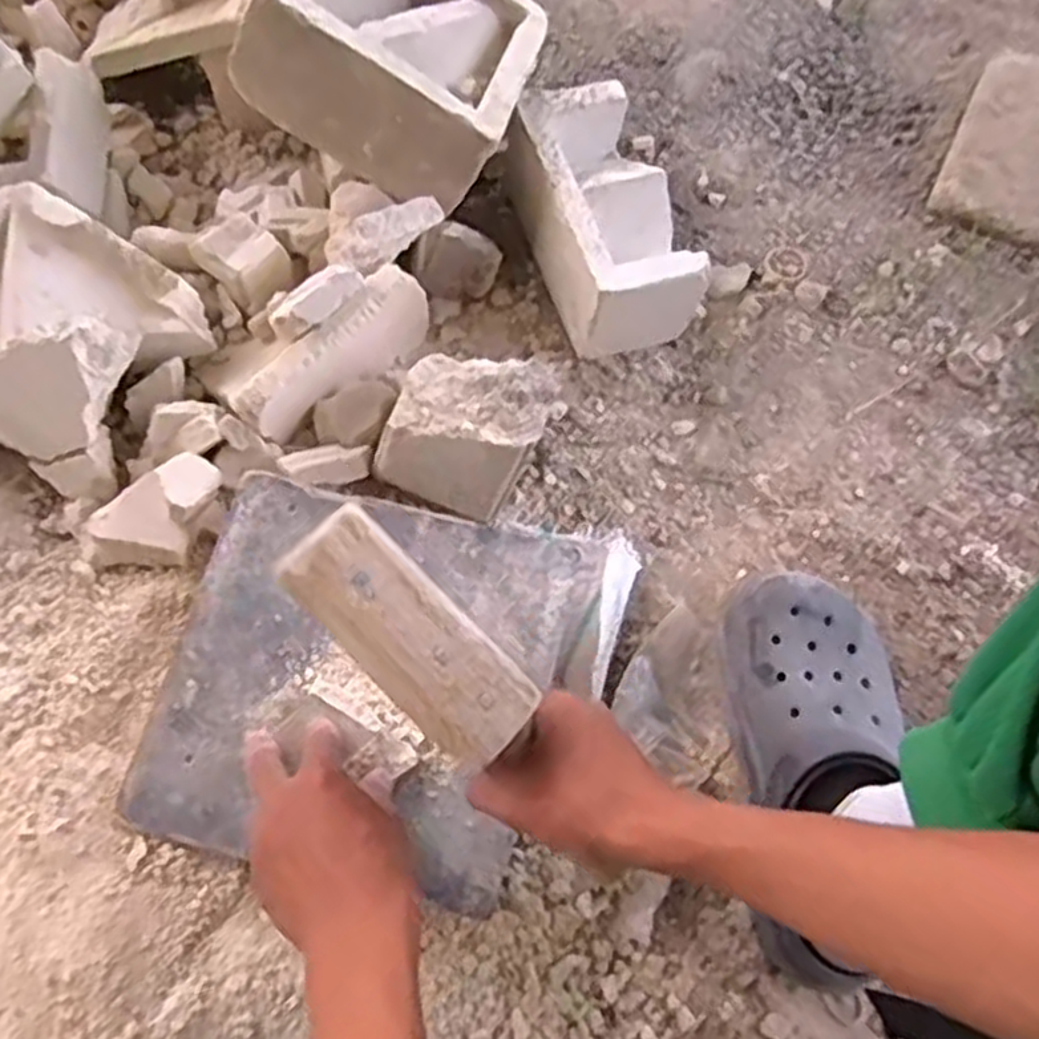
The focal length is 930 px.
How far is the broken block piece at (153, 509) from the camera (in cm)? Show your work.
Opposite edges: (97, 565), (219, 471)
True span: about 10.9 cm
Span in the image = sqrt((219 - 97)^2 + (565 - 471)^2) = 154 px
Distance from the camera = focal length * true span / span in the image = 930 * 10.9 / 154 = 65.8 cm
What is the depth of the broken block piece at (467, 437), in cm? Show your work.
Opposite edges: (534, 360), (469, 519)
True span: about 13.1 cm
Span in the image = sqrt((534 - 469)^2 + (519 - 360)^2) = 172 px
Distance from the camera = focal length * true span / span in the image = 930 * 13.1 / 172 = 70.8 cm
